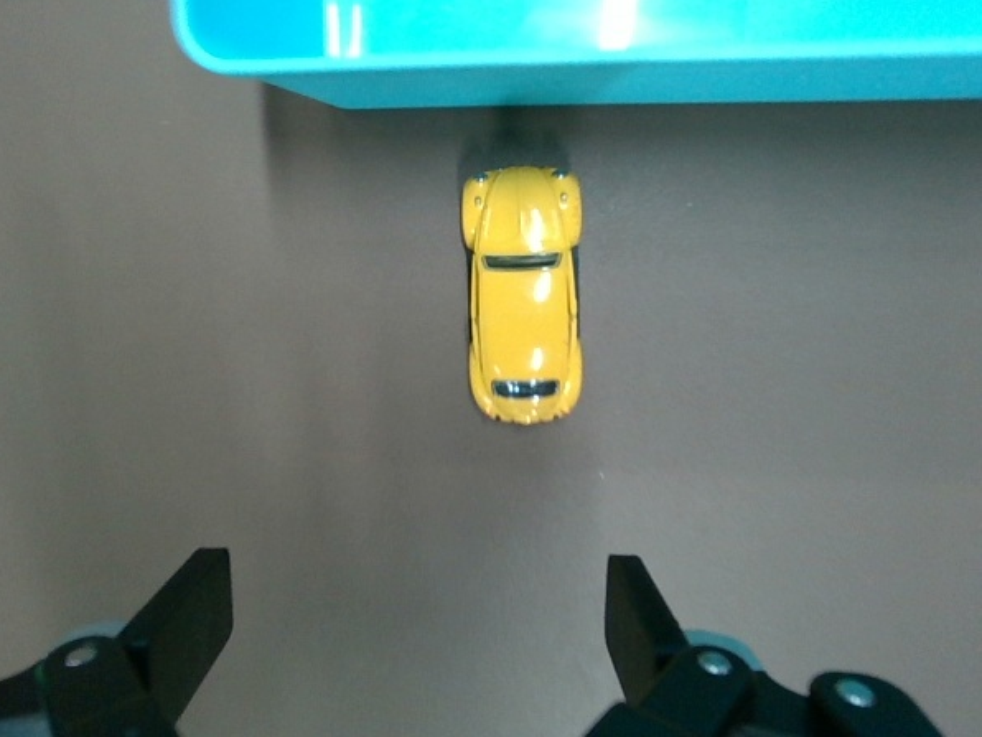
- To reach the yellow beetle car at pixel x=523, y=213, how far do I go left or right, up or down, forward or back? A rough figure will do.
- Right: 34 millimetres; up: 106 millimetres; forward: 90 millimetres
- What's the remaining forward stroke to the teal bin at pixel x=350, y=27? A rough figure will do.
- 115 millimetres
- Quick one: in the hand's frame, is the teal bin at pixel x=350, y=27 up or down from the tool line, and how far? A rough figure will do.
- Up: 186 millimetres
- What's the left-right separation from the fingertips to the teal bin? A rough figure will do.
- Left: 35 millimetres
